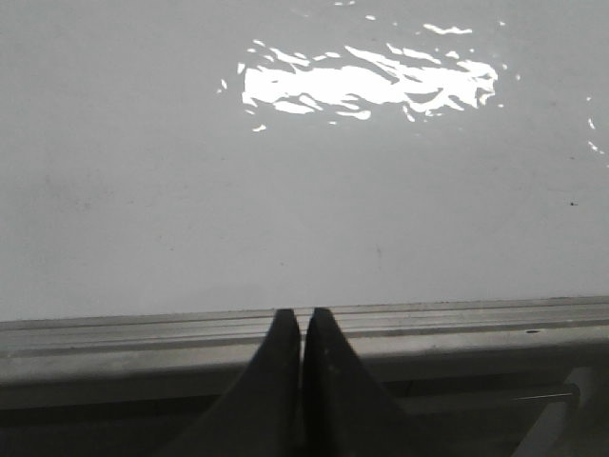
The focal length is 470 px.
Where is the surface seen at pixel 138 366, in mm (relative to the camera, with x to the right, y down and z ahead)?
(-53, 50, 150)

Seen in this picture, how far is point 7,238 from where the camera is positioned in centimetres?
16.0

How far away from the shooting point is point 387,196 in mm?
183

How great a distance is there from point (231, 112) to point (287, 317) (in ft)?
0.326

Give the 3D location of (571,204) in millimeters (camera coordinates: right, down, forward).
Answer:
(109, -2, 194)

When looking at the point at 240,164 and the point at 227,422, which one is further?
the point at 240,164

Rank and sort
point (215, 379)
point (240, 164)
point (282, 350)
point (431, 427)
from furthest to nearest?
point (431, 427) > point (240, 164) > point (215, 379) > point (282, 350)

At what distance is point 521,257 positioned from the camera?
18.6cm

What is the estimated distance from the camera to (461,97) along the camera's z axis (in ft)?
0.647

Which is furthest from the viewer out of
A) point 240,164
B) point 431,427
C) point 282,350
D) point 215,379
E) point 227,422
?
point 431,427

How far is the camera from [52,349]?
15.0 centimetres

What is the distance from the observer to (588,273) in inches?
7.43

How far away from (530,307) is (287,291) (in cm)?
9.4

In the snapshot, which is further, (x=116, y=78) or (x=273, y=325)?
(x=116, y=78)

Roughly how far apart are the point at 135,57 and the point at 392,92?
0.101 meters

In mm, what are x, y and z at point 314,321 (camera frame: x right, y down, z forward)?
(2, 25, 105)

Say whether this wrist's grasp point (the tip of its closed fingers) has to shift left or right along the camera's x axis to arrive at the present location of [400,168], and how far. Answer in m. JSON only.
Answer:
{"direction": "right", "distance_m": 0.038}

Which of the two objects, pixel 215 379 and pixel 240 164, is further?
pixel 240 164

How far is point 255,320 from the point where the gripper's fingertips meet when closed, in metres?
0.052

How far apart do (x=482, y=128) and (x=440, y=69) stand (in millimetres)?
31

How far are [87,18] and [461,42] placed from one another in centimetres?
15.1

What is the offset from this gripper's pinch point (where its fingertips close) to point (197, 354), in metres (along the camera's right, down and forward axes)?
(-0.035, 0.015, 0.039)

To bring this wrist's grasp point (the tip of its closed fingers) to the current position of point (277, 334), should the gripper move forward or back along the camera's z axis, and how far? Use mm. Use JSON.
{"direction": "back", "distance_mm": 20}

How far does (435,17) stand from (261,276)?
0.132m

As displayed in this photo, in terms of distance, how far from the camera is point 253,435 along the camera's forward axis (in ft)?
0.211

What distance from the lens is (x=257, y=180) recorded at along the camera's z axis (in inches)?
6.95

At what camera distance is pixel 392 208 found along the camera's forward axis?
0.183 meters
